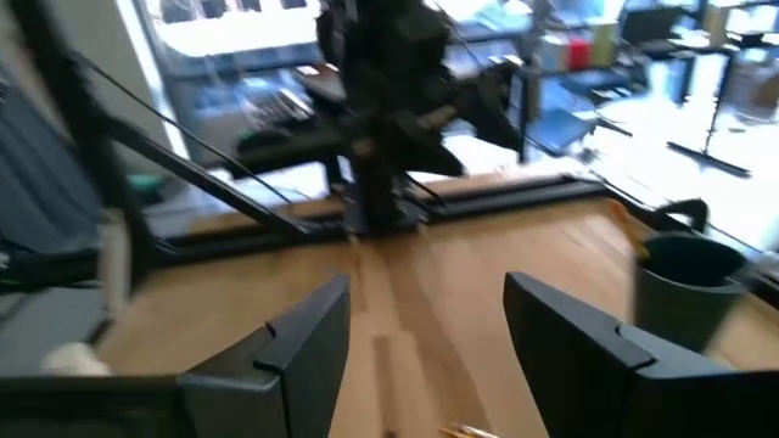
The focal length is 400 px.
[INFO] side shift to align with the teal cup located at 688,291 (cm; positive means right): +19.9
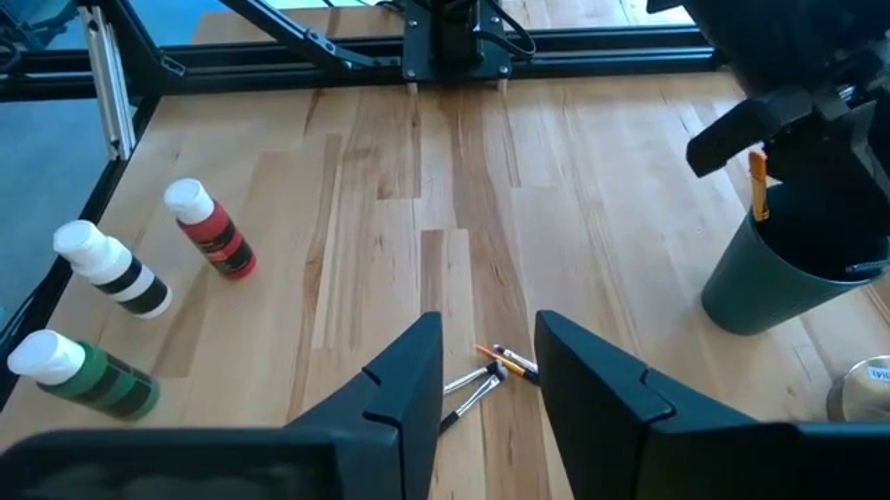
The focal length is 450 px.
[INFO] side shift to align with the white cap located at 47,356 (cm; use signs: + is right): -24.4
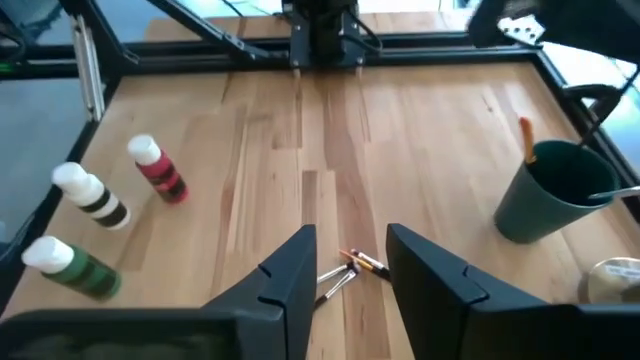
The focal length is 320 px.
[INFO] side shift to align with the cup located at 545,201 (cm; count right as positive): +19.1
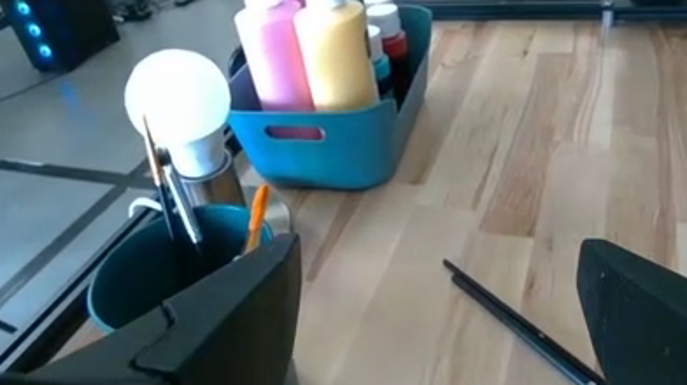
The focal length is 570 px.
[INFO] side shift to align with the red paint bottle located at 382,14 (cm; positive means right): -2.0
